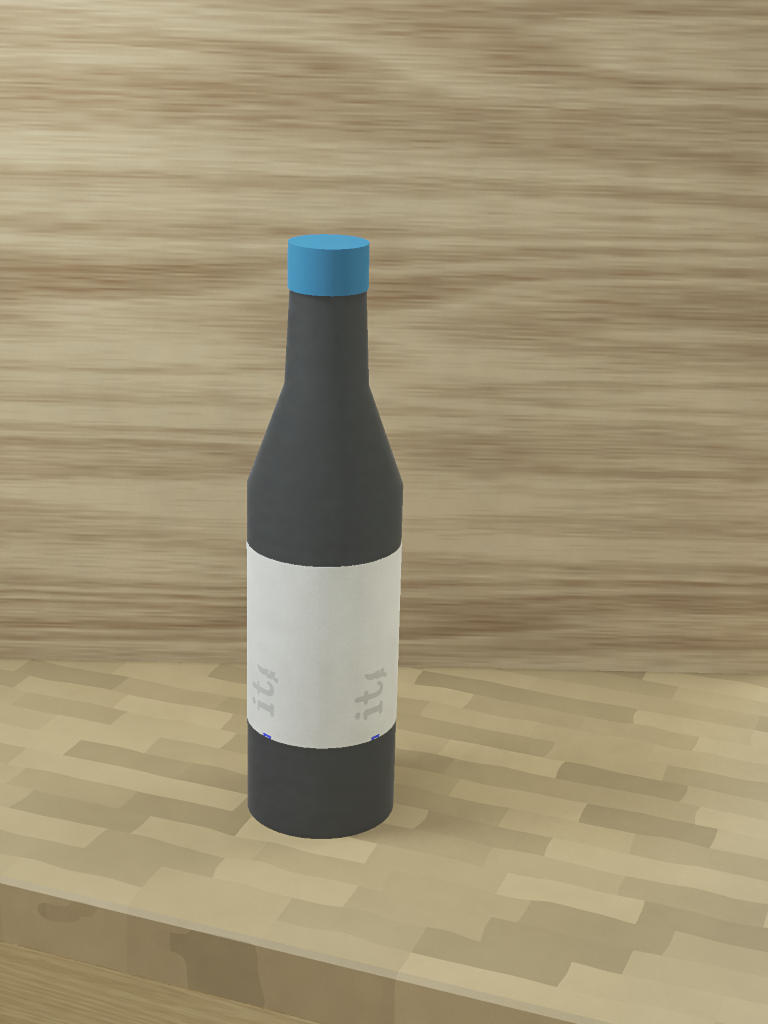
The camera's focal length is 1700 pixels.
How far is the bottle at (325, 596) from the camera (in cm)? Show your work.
Actual size ≈ 23.5 cm
Edge pixels: (325, 234), (325, 838)
Size in pixels = 838 - 234 = 604 px
Depth = focal length · actual size / size in pixels = 1700 · 23.5 / 604 = 66.1 cm
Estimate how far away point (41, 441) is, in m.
0.786
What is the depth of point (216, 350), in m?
0.772
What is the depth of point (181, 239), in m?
0.755
